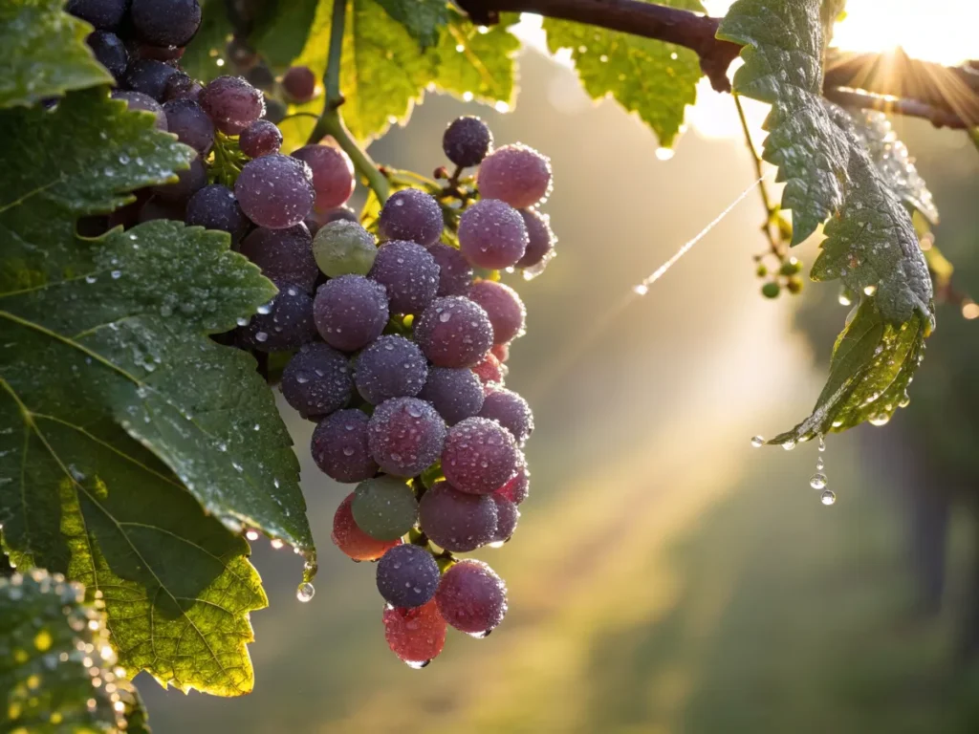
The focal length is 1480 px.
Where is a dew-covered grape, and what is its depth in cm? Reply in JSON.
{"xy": [405, 436], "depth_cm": 29.6}
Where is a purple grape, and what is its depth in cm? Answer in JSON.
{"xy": [275, 191], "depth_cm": 29.7}
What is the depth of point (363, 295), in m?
0.303
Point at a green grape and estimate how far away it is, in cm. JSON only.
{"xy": [343, 248], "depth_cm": 30.8}
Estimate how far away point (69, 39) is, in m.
0.258
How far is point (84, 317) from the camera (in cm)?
27.6
